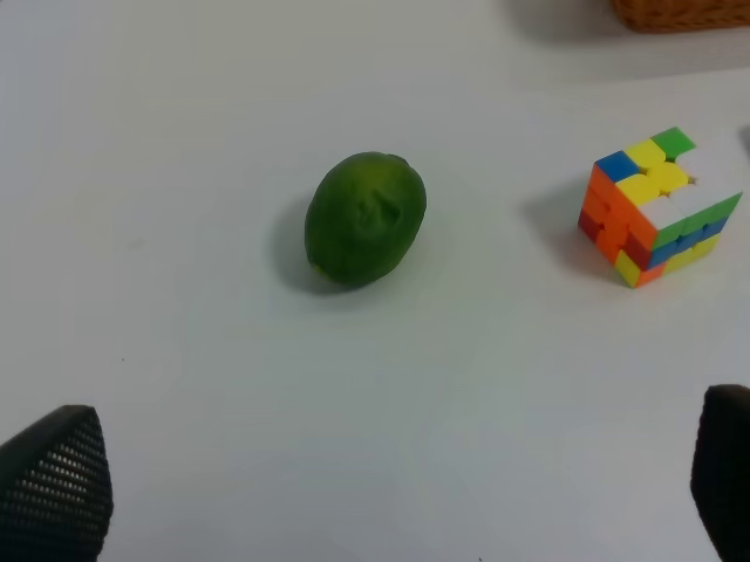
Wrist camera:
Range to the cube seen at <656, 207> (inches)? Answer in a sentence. It's roughly 12.1in from the lens.
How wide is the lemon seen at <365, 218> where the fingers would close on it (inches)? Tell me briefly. Somewhere near 2.0in.
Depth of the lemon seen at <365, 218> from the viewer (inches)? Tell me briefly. Somewhere near 12.5in.
